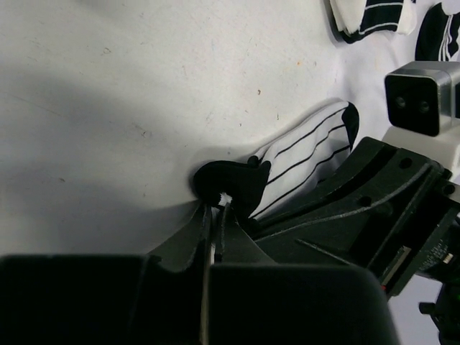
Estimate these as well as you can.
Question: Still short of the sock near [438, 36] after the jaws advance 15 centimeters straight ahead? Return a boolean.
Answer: true

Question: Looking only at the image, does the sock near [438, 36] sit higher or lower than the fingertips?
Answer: higher

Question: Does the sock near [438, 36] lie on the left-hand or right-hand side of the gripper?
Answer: right

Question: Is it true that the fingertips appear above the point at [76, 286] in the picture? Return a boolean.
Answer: true

